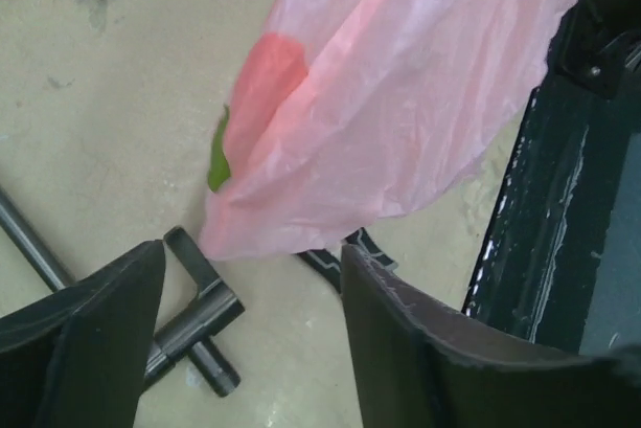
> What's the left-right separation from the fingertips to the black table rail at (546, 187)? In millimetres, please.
right: 261 millimetres
